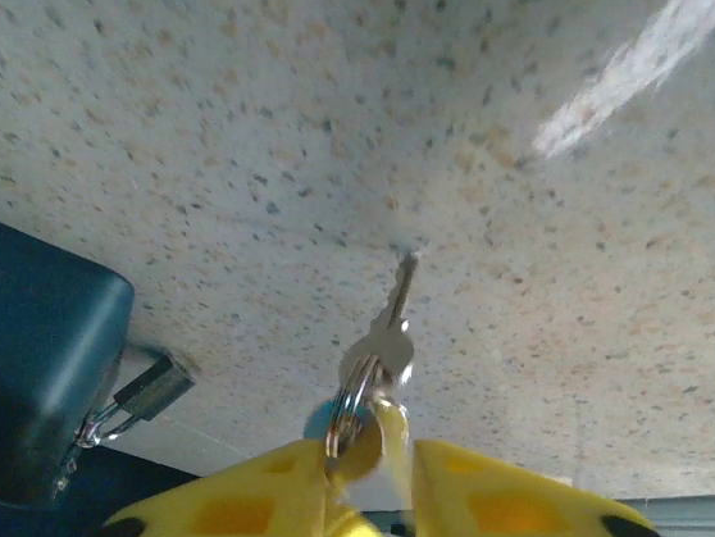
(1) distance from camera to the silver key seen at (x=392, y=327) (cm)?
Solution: 10.2
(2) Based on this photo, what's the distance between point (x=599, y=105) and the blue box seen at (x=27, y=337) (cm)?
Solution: 16.2
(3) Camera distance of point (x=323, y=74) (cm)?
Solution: 8.4
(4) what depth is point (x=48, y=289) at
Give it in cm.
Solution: 15.9
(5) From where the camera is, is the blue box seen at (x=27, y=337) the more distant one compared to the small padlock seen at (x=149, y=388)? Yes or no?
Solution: No
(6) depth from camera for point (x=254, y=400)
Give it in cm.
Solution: 26.8
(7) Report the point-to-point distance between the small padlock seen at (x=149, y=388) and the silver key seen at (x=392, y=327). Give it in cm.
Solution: 15.9
